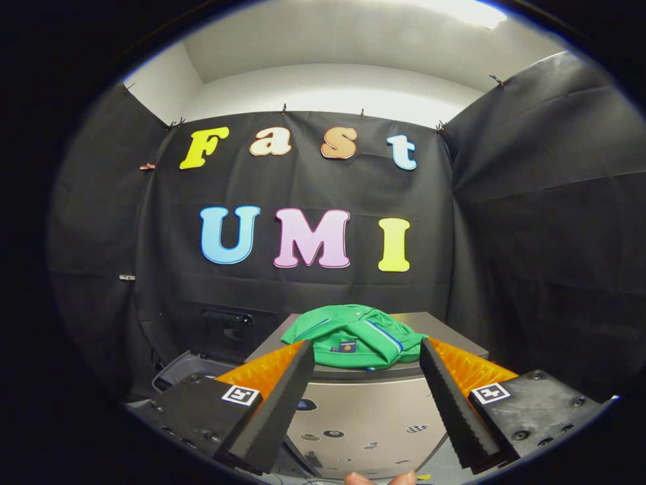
[request] Find the depth of the raised dark lid at (226, 323). (in mm) A rough figure will do. Answer in a sentence.
[reply] The camera's distance to the raised dark lid at (226, 323) comes out to 584 mm.
[request] Find the depth of the folded green garment at (352, 339). (in mm) A rough figure will do. Answer in a sentence.
[reply] The camera's distance to the folded green garment at (352, 339) comes out to 319 mm.
[request] Find the depth of the point at (225, 337). (in mm) A rough figure will do. Answer in a sentence.
[reply] The camera's distance to the point at (225, 337) comes out to 582 mm.
[request] Find the depth of the point at (212, 336). (in mm) A rough figure will do. Answer in a sentence.
[reply] The camera's distance to the point at (212, 336) comes out to 585 mm.
